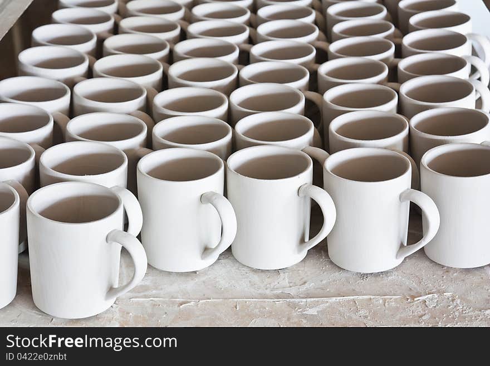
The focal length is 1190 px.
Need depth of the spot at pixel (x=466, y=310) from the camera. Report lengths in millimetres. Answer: 1012
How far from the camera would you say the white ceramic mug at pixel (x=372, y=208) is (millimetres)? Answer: 1021
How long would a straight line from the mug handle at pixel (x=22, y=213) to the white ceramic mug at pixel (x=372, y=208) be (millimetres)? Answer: 305
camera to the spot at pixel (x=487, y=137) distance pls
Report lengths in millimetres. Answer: 1129
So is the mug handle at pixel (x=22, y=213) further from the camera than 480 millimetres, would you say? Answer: yep
